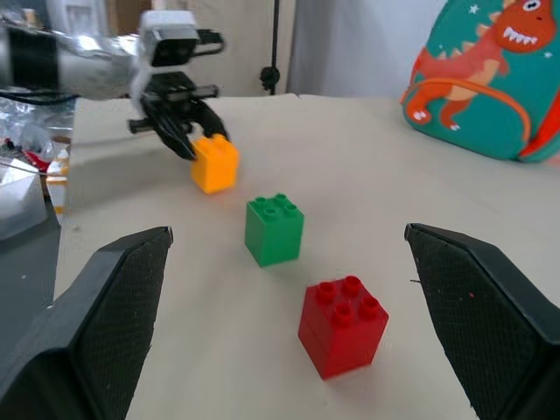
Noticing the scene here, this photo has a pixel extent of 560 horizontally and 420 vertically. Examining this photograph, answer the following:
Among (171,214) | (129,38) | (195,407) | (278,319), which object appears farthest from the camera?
(129,38)

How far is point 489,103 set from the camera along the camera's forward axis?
507mm

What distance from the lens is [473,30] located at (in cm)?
53.6

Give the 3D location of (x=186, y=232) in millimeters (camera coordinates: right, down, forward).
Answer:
(-72, 20, 280)

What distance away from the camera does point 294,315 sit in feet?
0.704

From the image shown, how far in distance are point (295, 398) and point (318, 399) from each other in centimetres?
1.2

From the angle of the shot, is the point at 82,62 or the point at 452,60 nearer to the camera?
the point at 82,62

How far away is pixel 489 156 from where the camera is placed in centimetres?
52.1

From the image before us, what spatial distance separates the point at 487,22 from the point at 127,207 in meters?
0.576

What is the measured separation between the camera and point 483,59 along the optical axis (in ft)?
1.709

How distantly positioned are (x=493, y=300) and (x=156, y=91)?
342 mm

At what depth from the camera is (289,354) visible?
190 mm

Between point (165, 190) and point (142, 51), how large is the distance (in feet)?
0.440

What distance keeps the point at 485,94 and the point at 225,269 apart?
1.587 ft

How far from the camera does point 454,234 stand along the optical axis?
86 millimetres

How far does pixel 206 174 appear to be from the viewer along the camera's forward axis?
0.323 metres

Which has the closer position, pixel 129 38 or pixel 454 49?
pixel 129 38

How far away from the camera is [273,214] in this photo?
9.33 inches

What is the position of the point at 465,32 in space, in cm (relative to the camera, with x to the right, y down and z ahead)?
(30.0, -27.5, 54.4)

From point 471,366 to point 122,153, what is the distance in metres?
0.403

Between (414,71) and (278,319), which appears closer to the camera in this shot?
(278,319)

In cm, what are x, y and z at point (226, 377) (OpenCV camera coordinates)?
(-2.5, 8.7, 17.5)

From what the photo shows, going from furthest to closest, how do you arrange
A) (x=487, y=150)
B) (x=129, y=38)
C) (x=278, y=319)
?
(x=487, y=150)
(x=129, y=38)
(x=278, y=319)
